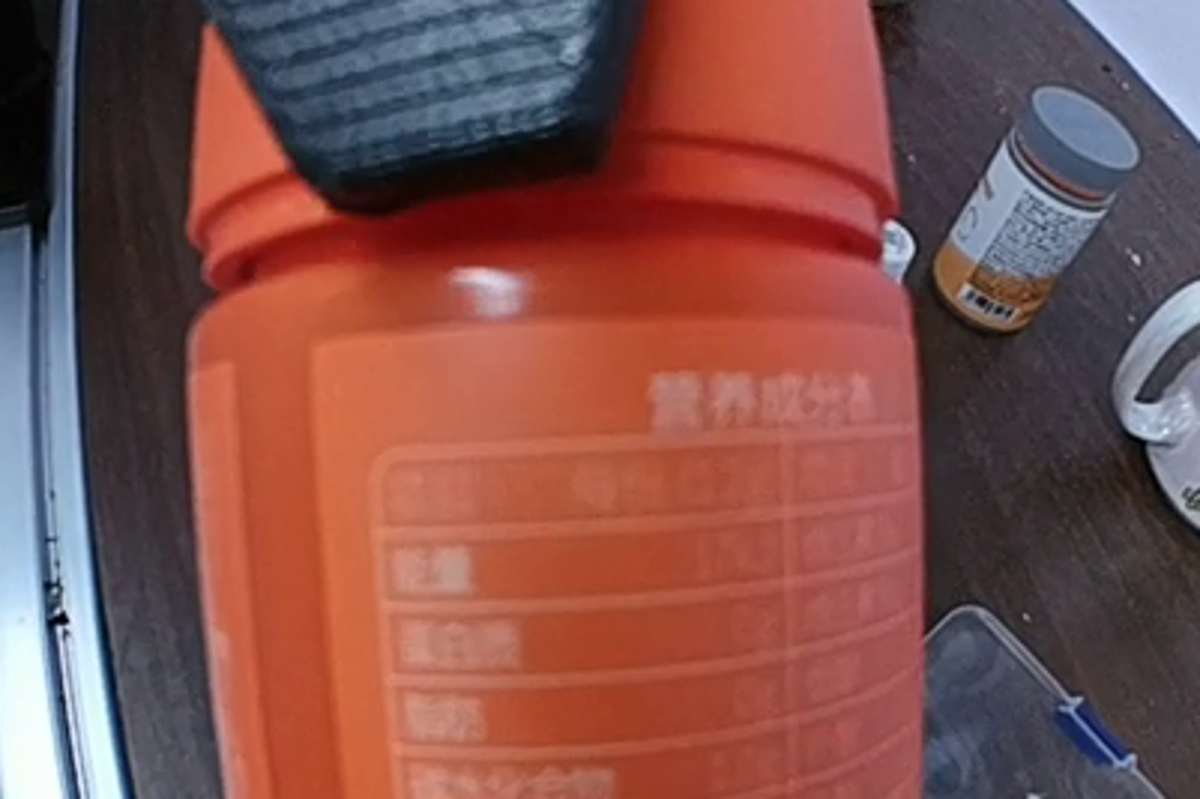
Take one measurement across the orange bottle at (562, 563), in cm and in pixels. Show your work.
Physical span ≈ 4.4 cm
Edge pixels: (203, 574), (921, 554)
Span in the image = √((921 − 203)² + (574 − 554)²) = 718 px
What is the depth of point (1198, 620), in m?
0.377
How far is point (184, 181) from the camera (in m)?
0.401
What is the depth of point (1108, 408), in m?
0.432
